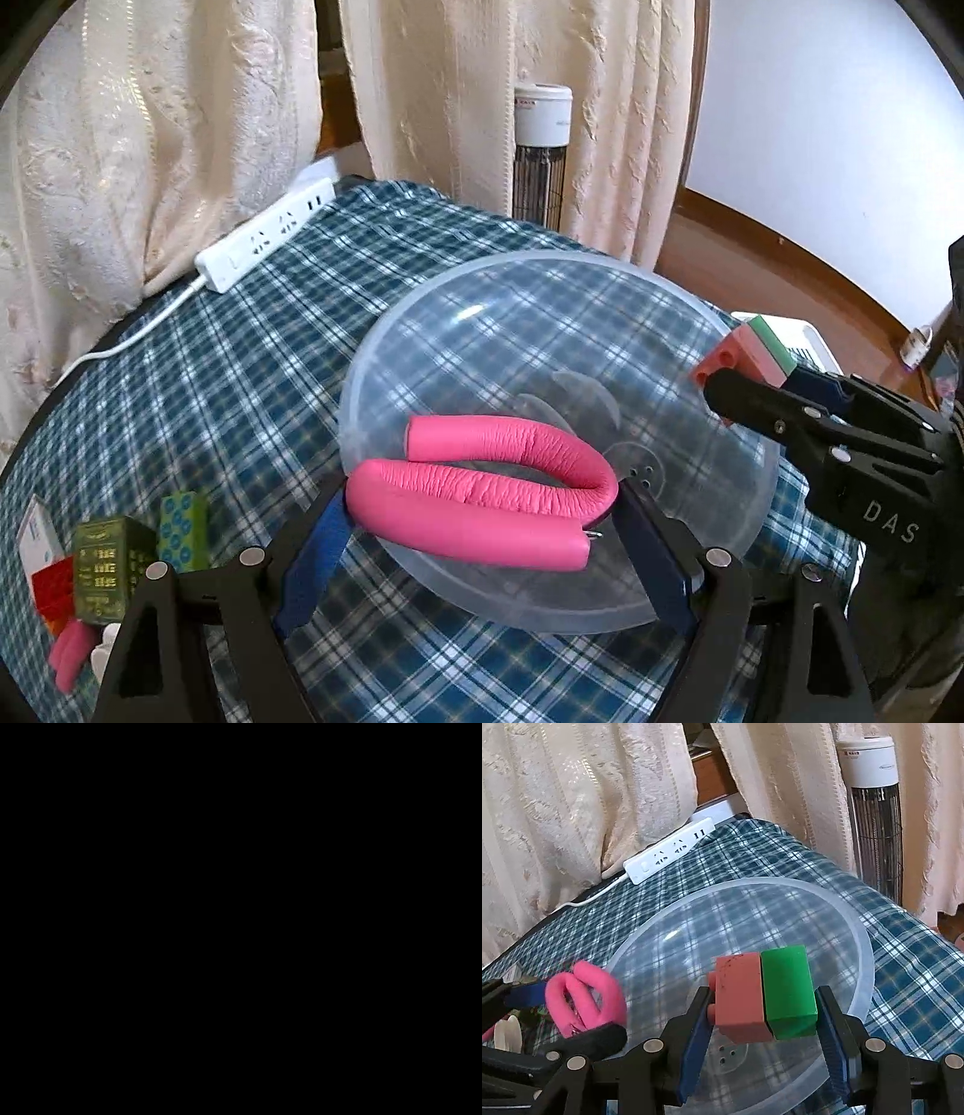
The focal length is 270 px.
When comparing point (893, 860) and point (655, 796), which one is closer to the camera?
point (655, 796)

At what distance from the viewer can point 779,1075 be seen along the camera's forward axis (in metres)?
0.141

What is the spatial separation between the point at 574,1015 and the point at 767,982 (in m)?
0.121

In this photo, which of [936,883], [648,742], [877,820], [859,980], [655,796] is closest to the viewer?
[859,980]

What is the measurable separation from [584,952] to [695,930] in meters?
0.195

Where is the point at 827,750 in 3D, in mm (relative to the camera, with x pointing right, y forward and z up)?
(166, 377, 290)

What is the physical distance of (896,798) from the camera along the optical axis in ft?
1.454

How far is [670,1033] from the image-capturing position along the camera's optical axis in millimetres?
87

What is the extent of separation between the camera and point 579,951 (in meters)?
0.376

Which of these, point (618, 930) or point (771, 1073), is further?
point (618, 930)

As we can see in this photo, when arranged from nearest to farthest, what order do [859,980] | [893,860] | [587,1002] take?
[859,980], [587,1002], [893,860]

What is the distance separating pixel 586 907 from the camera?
0.519m

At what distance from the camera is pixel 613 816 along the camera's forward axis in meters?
0.511

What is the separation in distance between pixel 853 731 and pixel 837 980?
0.546 metres

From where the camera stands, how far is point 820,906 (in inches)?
8.18

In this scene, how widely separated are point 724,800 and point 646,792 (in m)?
0.224

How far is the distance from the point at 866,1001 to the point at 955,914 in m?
1.241

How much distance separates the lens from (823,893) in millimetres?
207

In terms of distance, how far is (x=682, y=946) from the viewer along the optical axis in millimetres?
279

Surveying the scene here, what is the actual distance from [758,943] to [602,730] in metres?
0.517

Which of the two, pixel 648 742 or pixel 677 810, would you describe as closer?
pixel 648 742

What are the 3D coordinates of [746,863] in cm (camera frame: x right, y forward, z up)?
(3.2, 37.0, 7.7)

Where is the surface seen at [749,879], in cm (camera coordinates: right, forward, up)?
(2.5, 26.2, 3.7)
